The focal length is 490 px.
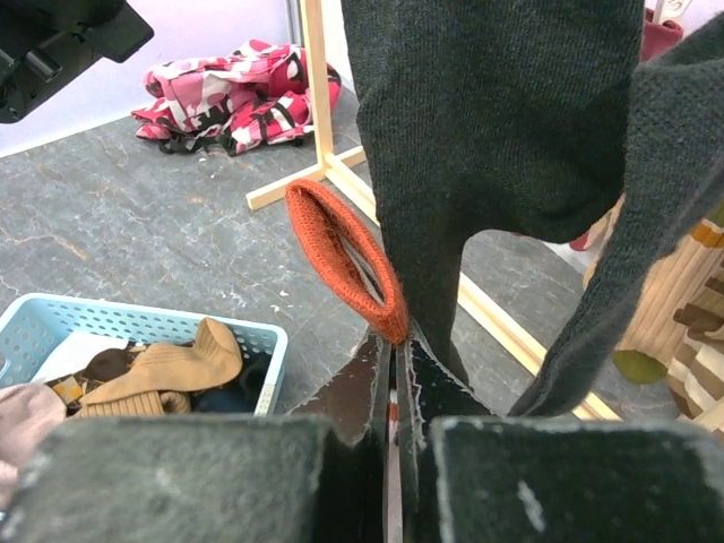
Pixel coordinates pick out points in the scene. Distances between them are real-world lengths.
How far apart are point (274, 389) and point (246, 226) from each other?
1.031 feet

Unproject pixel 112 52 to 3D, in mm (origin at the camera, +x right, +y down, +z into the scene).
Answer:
(-115, -101, 235)

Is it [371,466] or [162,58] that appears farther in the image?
[162,58]

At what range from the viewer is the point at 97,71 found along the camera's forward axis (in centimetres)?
89.0

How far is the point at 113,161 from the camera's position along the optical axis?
0.818 meters

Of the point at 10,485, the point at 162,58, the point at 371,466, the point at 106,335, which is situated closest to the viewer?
the point at 371,466

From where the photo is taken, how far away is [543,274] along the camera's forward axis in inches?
26.20

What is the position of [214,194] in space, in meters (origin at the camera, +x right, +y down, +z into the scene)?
(-0.224, -0.118, 0.767)

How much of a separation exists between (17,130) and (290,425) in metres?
1.041

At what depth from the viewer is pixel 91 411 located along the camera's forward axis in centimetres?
46.9

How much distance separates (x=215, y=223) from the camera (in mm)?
728

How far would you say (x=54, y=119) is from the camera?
88.8 cm

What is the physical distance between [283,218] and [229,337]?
0.905 ft

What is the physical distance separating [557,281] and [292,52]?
55.5 centimetres

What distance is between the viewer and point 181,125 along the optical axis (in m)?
0.831

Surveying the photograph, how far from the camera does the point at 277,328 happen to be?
1.682 feet

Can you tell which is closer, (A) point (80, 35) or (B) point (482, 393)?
(A) point (80, 35)
